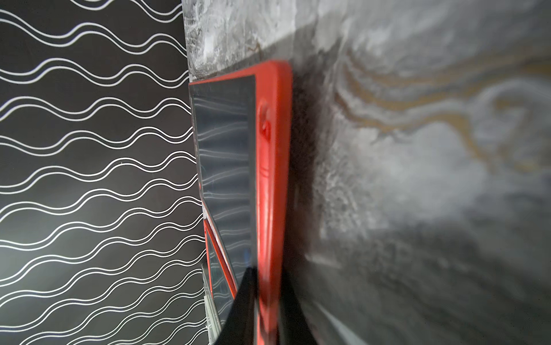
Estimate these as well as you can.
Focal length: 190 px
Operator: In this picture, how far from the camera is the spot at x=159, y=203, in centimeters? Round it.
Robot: about 34 cm
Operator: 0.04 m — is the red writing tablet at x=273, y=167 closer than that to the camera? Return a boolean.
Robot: false
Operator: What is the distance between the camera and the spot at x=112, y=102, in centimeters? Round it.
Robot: about 27 cm
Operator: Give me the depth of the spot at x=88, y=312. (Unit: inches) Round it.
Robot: about 13 in
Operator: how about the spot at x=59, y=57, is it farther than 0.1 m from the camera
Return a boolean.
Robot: true
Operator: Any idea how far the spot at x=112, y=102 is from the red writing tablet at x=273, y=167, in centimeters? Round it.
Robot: about 32 cm
